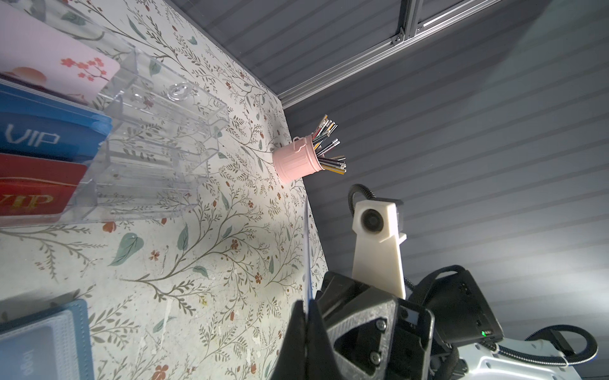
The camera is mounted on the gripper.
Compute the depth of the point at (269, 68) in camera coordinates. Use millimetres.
644

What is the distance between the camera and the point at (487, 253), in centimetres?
62.3

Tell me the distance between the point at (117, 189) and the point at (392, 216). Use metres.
0.263

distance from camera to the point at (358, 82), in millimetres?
730

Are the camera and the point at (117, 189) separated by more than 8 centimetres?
yes

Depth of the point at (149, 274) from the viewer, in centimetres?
21.6

